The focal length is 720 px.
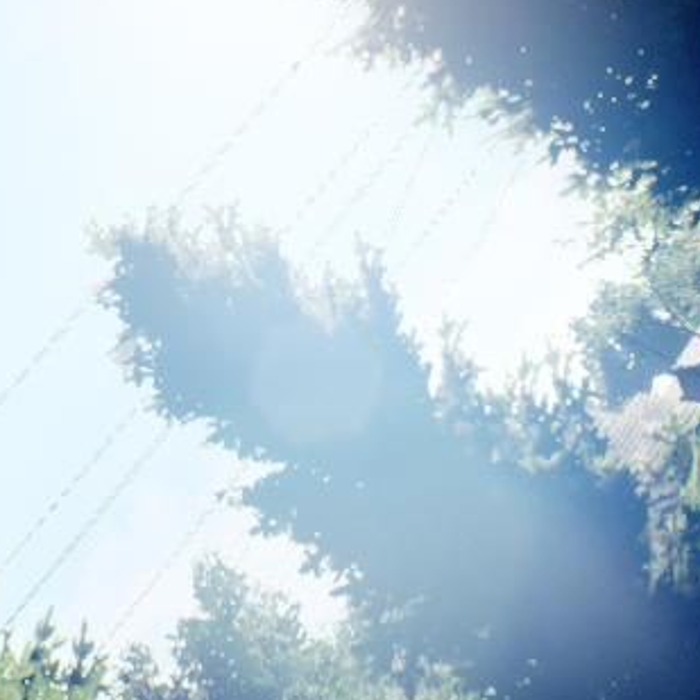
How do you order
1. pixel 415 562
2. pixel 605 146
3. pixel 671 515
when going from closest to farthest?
pixel 415 562 < pixel 671 515 < pixel 605 146

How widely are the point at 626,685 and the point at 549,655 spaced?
77 centimetres

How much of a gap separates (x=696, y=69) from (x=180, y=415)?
21.2 ft

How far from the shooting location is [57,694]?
685 centimetres

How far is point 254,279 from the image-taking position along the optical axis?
268 inches

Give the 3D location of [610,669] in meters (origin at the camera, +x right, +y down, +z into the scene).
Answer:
(1.94, 2.36, 5.94)

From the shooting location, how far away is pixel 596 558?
6.21 meters

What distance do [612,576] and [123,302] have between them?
5.50m

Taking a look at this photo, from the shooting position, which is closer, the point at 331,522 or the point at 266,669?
the point at 331,522

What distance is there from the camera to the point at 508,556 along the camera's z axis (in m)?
5.85

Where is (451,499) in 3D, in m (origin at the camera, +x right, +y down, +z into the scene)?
(0.82, 1.20, 6.30)

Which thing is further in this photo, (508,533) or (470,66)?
(470,66)

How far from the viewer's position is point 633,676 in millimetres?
6077

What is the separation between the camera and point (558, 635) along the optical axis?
5.51 meters

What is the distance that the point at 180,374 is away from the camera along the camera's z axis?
7410mm

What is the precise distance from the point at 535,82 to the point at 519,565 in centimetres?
582

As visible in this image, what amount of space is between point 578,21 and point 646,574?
19.3 feet

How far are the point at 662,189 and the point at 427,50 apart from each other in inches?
147

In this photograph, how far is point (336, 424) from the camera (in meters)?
6.49

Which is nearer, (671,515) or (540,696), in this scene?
(540,696)

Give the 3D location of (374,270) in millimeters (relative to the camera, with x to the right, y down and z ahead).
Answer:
(226, -834, 7237)

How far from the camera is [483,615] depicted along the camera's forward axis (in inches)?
239

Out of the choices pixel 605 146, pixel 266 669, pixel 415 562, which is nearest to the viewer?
pixel 415 562
